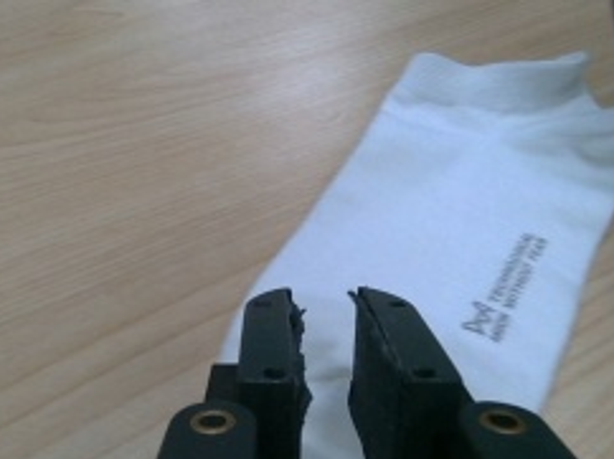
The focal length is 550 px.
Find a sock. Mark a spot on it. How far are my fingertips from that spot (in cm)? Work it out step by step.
Where the fingertips would meet: pixel (316, 335), depth ~ 11.2 cm
Sock: pixel (457, 221), depth ~ 16.9 cm
Ahead = object depth - fingertip depth = 16.9 - 11.2 = 5.7 cm
Right of the fingertips ~ 4.9 cm
Down from the fingertips ~ -3.2 cm
Distance = sqrt(ahead**2 + right**2 + down**2) = sqrt(5.7**2 + 4.9**2 + (-3.2)**2) = 8.2 cm
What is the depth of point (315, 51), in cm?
21.9
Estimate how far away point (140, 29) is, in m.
0.230
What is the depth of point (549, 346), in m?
0.144
